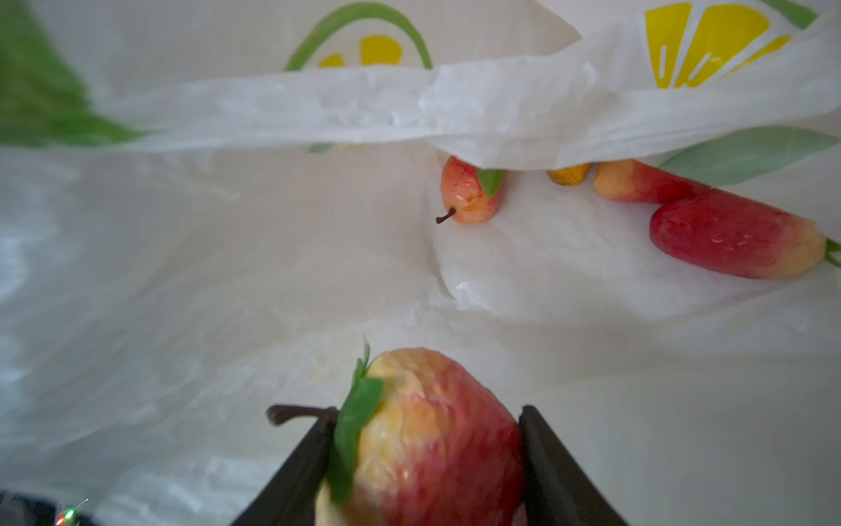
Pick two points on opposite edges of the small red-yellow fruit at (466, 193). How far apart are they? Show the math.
Real span ≈ 5.2 cm
Opposite edges: (441, 183), (498, 207)
Span in the image = √((498 - 441)² + (207 - 183)²) = 62 px
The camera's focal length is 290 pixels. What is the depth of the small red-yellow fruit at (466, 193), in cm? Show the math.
Distance = focal length × real span / span in the image = 290 × 5.2 / 62 = 24.3 cm
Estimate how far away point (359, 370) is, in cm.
9.1
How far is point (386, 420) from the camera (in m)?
0.070
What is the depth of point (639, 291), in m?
0.202
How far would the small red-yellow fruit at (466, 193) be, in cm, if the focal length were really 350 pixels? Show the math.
Distance = focal length × real span / span in the image = 350 × 5.2 / 62 = 29.4 cm
